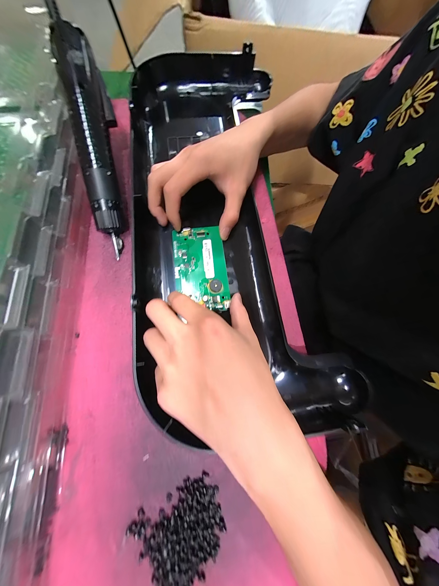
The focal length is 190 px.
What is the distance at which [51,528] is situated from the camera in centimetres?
15.7

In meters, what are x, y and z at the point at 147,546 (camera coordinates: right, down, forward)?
(-0.060, 0.211, 0.155)

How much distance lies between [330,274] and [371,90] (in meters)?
0.222

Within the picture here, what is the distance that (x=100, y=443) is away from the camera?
17.5 centimetres

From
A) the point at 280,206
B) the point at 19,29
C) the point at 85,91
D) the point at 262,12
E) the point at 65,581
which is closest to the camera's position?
the point at 65,581

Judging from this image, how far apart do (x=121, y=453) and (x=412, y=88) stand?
0.437 meters

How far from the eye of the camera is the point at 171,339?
0.135 meters

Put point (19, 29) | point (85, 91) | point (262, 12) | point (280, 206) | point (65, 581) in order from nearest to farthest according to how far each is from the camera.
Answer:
point (65, 581) → point (85, 91) → point (19, 29) → point (262, 12) → point (280, 206)

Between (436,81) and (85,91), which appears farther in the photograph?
(85,91)

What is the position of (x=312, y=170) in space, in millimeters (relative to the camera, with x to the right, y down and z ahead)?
(256, -336, 508)

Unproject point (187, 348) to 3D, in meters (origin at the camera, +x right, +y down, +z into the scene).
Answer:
(-0.023, 0.039, 0.131)

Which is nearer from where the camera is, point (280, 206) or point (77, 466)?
point (77, 466)

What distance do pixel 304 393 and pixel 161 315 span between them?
157 mm

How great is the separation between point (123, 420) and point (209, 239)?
21.2 cm

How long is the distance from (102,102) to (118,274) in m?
0.187

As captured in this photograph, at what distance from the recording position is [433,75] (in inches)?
6.27

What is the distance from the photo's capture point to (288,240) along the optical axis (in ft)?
1.366

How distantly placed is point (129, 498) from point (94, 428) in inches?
2.64

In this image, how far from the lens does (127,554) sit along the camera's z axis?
5.96 inches

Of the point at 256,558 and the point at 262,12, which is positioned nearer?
the point at 256,558

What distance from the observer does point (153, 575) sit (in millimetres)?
149

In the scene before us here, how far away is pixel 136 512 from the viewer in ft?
0.529

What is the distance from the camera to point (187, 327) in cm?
14.2
